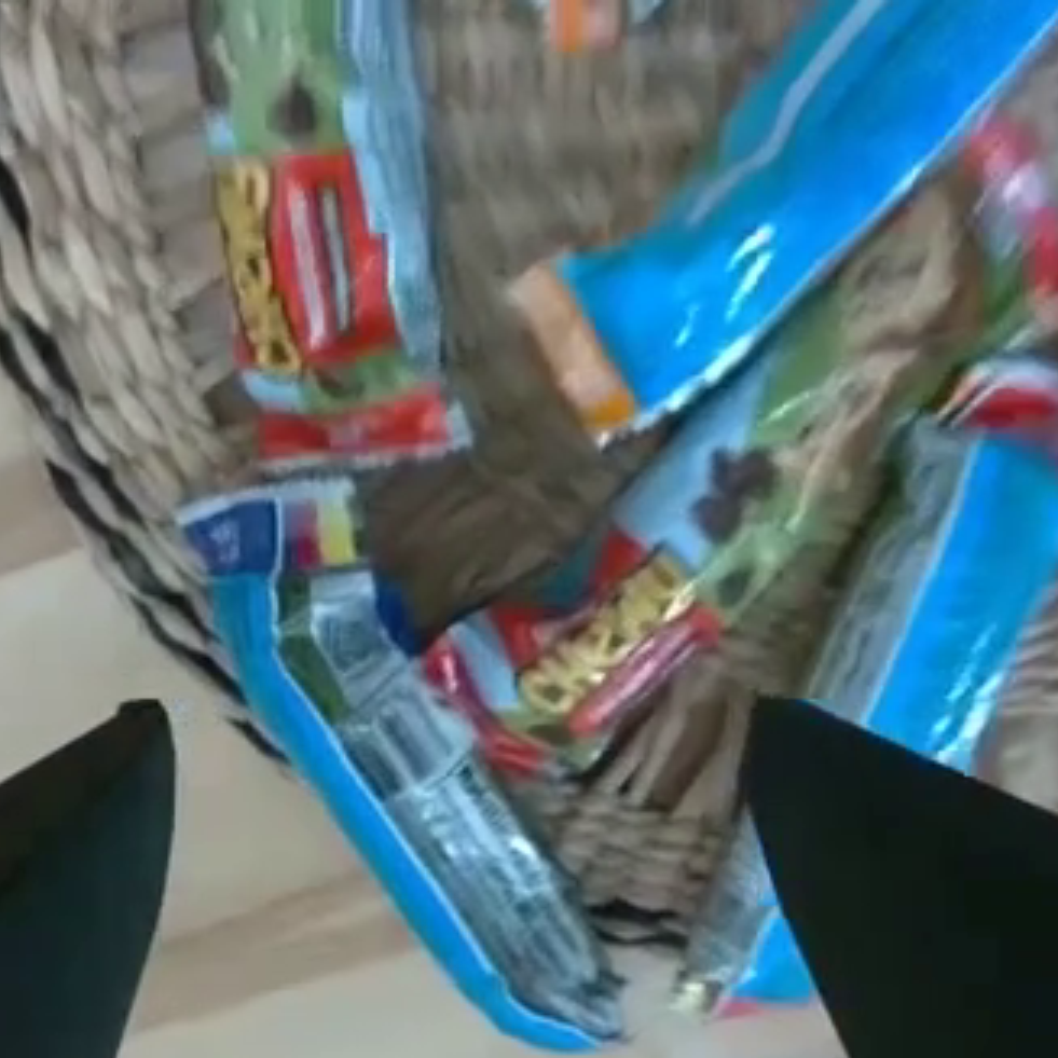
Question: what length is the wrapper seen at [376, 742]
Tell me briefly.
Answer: The longest measurement of the wrapper seen at [376, 742] is around 11.3 cm.

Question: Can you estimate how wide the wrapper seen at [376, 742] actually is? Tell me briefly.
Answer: Edge to edge, the wrapper seen at [376, 742] spans 2.7 cm.

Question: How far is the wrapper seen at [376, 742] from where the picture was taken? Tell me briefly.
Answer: The camera sees the wrapper seen at [376, 742] at a depth of 17.2 cm.

